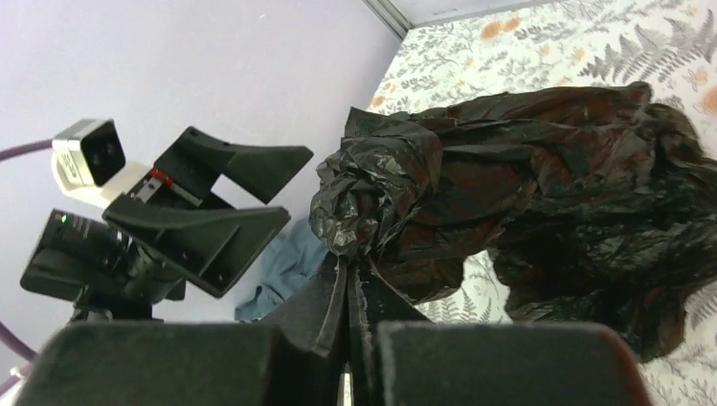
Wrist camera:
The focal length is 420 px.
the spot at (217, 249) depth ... 29 cm
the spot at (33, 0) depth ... 57 cm
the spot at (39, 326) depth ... 65 cm
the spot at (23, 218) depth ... 61 cm
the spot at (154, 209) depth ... 28 cm
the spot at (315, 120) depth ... 88 cm
